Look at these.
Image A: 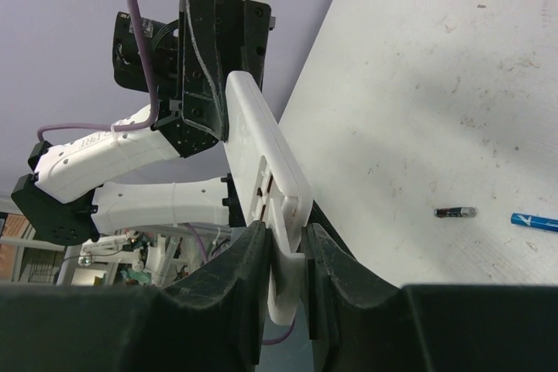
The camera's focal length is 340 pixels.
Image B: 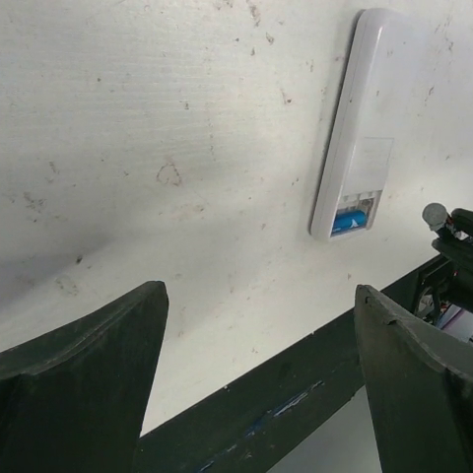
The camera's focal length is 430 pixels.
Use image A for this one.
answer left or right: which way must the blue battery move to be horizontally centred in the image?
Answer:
left
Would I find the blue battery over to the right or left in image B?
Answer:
right
